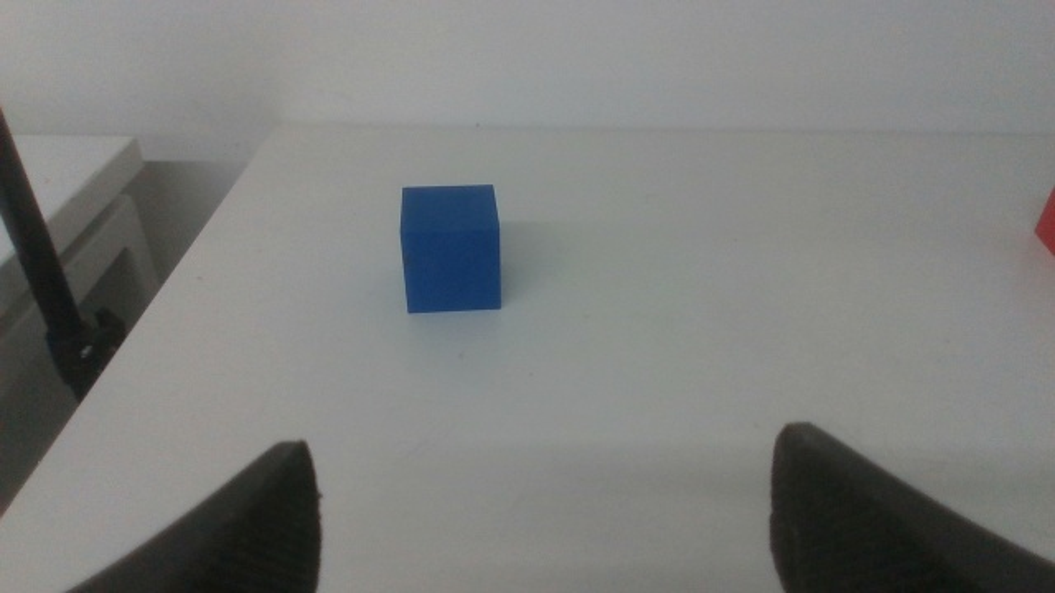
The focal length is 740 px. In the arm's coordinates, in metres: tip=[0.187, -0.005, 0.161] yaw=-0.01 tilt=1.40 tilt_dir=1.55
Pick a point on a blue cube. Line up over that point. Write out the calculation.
Blue cube: at (452, 247)
Spot straight below the gripper: below the picture
Offset right in the picture ~ -0.038 m
Offset up in the picture ~ 0.251 m
Picture right, in the arm's axes = (cos(yaw), sin(yaw)) = (cos(-0.01), sin(-0.01)) = (1.000, -0.010)
Picture up, in the arm's axes = (-sin(yaw), cos(yaw)) = (0.010, 1.000)
Move = offset right * picture right + offset up * picture up = -0.038 * (1.000, -0.010) + 0.251 * (0.010, 1.000) = (-0.035, 0.251) m
Goal = tip + move = (0.187, -0.005) + (-0.035, 0.251) = (0.152, 0.246) m
Distance to move = sqrt((-0.035)**2 + 0.251**2) = 0.253 m
Lined up to begin with (within 0.02 m)? 0.253 >= 0.02, so no
